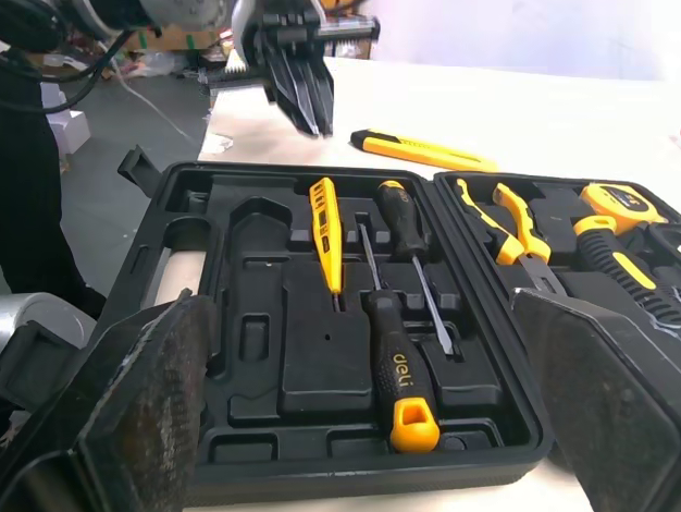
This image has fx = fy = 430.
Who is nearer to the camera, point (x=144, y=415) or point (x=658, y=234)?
Point (x=144, y=415)
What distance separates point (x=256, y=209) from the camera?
Around 0.299 m
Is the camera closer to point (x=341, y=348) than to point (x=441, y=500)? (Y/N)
N
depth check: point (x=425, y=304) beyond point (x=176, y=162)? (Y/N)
N
